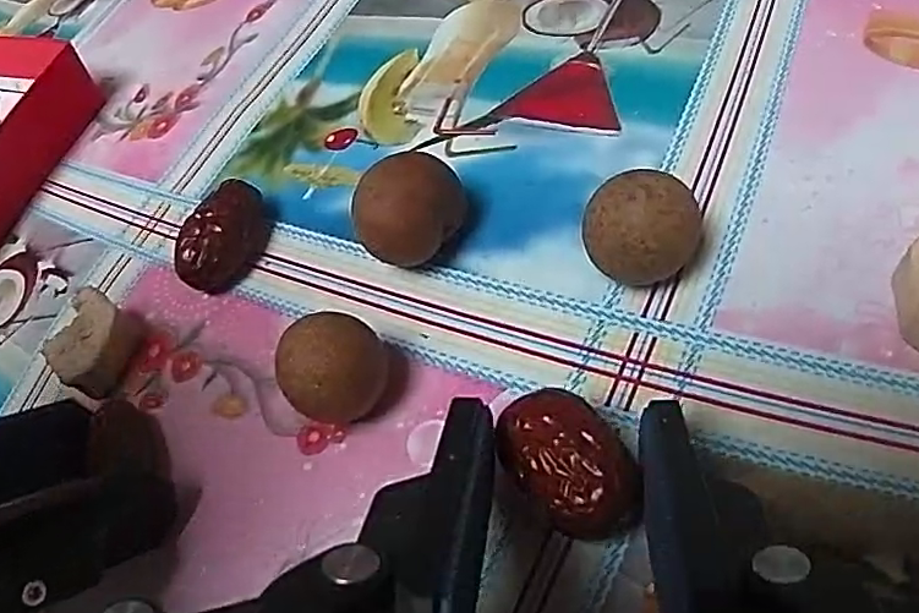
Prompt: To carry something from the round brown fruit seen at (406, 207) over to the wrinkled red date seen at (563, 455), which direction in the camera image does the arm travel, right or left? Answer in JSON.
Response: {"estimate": "right"}

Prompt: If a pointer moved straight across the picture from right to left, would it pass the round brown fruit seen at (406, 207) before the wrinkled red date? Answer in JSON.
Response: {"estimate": "no"}

